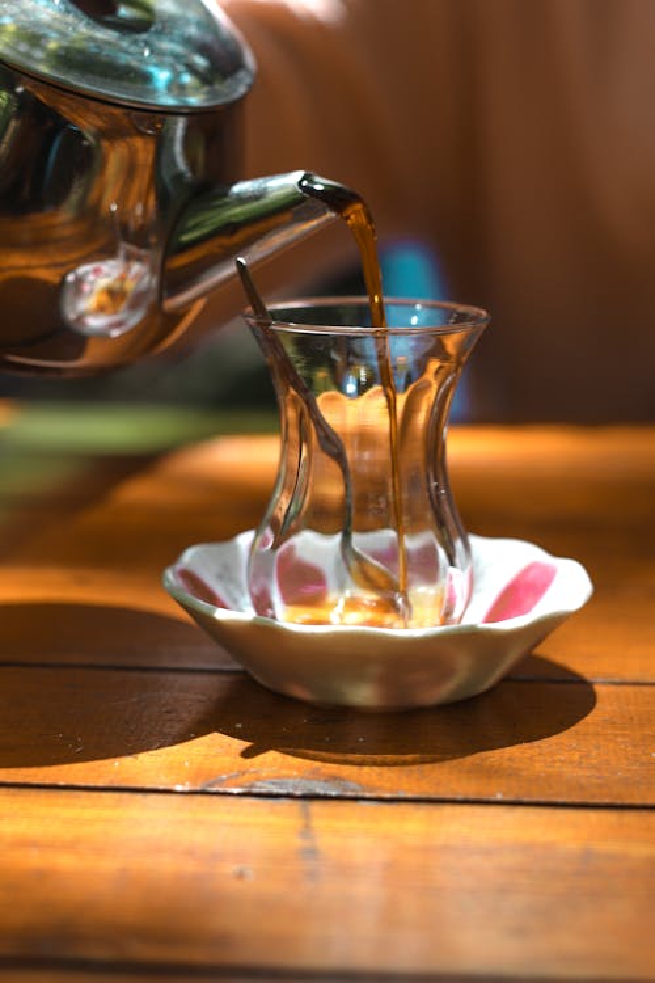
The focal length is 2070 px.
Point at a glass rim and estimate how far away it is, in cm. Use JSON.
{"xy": [358, 299], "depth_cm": 56.4}
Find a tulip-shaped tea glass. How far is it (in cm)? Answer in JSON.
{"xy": [363, 465], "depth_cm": 52.6}
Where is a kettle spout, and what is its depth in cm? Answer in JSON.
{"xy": [237, 231], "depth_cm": 55.0}
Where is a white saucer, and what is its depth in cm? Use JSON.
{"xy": [384, 653], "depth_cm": 49.5}
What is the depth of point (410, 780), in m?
0.473
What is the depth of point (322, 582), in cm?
53.1
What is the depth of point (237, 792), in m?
0.468
